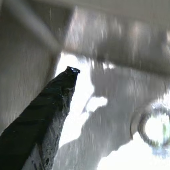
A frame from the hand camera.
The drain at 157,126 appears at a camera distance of 18 inches.
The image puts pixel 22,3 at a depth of 12 inches.
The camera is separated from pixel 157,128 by 18 inches.
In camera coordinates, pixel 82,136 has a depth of 19 inches.
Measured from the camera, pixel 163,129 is 18 inches away.
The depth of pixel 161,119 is 18 inches.
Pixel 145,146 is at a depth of 18 inches.
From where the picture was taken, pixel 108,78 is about 19 inches away.
